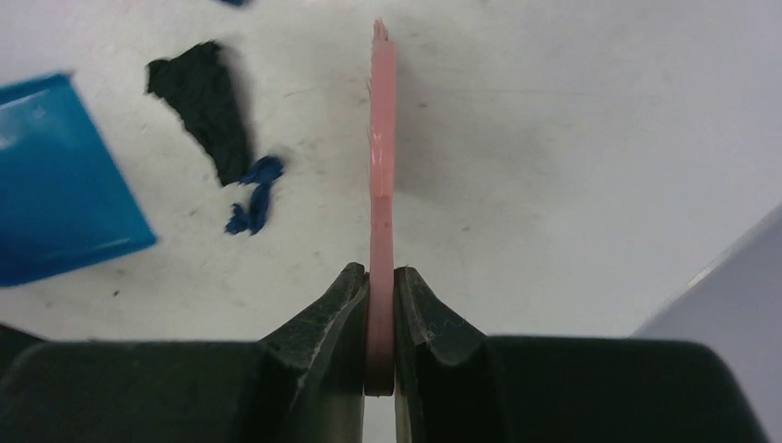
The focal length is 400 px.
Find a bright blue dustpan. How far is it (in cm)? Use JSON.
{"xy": [74, 225], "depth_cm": 29.4}
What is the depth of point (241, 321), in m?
0.349
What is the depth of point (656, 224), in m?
0.345
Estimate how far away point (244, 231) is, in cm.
31.0
